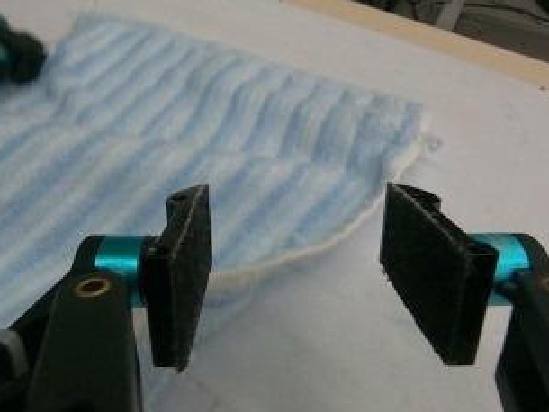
1. How far is the point at <162, 45> from me, looking through this camera? Roughly is fine.
10 in
2. Out of the point at <546, 186> and the point at <483, 105>, which is closer in?
the point at <546, 186>
3. How much further from the camera does the point at <333, 81> appear to be than the point at <198, 400>? Roughly is fine.
4 in
4. I want to know how far the point at <465, 29> is from the camera. Roughly is fine.
63 in
5. How far would I have to move to get from the point at <546, 186> to the point at <333, 81> in a straight line? Roughly is fine.
5 in
